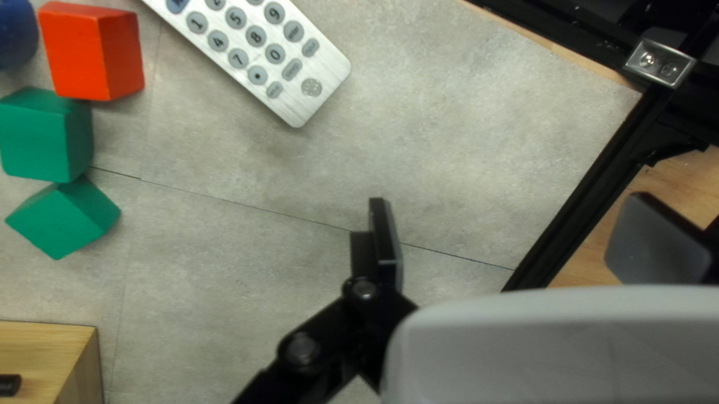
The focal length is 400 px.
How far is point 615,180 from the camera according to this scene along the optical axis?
281mm

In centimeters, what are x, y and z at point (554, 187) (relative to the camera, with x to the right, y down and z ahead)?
(14.6, -1.3, 29.6)

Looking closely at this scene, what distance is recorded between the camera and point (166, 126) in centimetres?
24.0

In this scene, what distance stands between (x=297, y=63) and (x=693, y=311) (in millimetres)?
187

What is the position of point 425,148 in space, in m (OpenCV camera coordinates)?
(0.045, -0.037, 0.268)

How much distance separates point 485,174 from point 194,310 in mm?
246

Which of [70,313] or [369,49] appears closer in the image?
[369,49]

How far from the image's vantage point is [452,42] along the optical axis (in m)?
0.233

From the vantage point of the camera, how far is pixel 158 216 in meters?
0.272

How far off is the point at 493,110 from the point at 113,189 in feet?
0.813

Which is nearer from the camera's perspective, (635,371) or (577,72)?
(635,371)

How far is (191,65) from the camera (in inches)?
8.82

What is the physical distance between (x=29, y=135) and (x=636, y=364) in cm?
25.6

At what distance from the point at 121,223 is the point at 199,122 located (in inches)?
3.68

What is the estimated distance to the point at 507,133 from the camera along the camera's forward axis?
26.9cm

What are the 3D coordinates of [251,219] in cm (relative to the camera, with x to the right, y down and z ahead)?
(-7.3, 1.0, 28.2)

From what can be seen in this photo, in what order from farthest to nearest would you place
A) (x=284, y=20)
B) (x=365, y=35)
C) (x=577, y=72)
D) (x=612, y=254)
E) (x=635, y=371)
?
(x=577, y=72) > (x=365, y=35) > (x=284, y=20) > (x=612, y=254) > (x=635, y=371)

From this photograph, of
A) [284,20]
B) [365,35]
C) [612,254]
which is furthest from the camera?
[365,35]

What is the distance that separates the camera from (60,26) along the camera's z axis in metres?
0.180

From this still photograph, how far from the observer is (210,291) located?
311mm

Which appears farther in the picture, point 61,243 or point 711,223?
point 711,223

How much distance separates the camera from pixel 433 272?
1.074ft

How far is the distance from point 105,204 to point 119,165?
27 millimetres
